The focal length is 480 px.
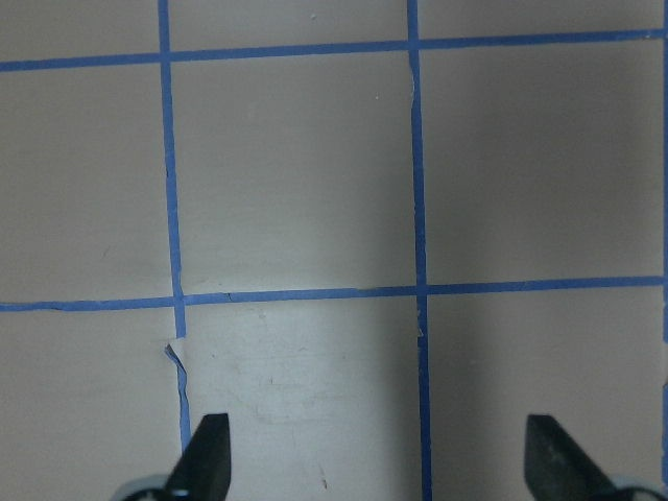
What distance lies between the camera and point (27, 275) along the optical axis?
0.482 metres

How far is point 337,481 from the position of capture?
489mm

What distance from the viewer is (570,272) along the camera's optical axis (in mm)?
473

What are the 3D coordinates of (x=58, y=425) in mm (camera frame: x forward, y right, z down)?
(490, -282, 176)

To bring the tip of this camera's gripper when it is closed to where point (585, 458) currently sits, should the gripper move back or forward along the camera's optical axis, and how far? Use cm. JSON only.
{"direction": "back", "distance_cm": 4.2}

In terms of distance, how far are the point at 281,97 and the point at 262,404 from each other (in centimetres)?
30.3

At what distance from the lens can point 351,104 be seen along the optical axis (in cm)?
46.7

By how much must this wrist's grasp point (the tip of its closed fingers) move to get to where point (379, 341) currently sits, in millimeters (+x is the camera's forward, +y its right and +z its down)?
(320, 30, 31)

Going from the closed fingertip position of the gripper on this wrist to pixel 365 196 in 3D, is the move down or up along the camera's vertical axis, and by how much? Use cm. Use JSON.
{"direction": "up", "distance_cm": 11.2}

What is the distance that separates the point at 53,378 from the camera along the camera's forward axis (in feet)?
1.598

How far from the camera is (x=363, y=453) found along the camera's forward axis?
48.7 cm

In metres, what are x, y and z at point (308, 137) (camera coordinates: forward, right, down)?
(0.470, -0.028, -0.112)

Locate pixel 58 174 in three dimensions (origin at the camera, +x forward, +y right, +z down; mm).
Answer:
(475, -273, -76)

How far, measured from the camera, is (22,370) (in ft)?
1.598

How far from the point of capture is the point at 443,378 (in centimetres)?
48.1

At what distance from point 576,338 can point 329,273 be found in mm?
252

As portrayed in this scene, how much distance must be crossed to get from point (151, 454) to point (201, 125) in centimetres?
33.4

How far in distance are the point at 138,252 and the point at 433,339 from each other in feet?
1.000

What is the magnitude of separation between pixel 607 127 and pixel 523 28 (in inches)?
4.93

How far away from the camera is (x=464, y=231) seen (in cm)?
47.3

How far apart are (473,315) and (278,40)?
12.91 inches

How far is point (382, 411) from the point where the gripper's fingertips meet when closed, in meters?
0.341
